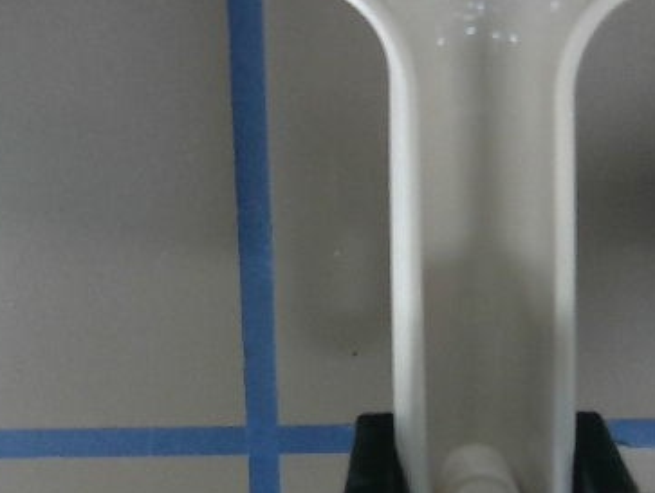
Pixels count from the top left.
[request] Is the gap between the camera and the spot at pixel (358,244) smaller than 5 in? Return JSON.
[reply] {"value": false}
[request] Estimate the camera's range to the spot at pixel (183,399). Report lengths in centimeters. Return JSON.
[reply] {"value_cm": 27.2}
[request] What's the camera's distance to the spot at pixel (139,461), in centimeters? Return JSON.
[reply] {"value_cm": 27.7}
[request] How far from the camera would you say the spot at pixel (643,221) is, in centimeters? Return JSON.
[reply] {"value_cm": 25.1}
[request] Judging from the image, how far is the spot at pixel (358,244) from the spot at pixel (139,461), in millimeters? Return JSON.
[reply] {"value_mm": 100}
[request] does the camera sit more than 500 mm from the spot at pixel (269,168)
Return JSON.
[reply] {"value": false}
